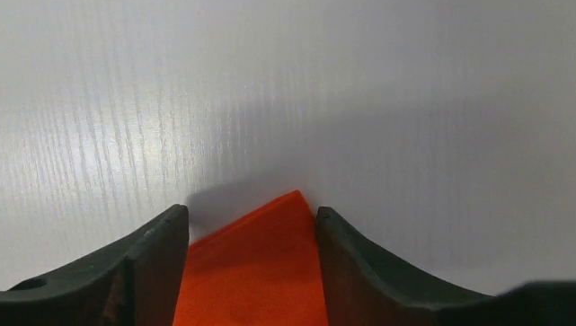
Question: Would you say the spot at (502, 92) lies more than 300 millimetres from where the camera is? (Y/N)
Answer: N.

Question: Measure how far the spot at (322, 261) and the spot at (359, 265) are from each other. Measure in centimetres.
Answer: 4.9 centimetres.

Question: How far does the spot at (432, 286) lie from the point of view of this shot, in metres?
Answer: 0.076 metres.

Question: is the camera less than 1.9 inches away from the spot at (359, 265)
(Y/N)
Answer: N.

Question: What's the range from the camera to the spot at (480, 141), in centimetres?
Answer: 14.7 centimetres.

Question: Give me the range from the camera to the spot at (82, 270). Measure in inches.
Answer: 3.2 inches.

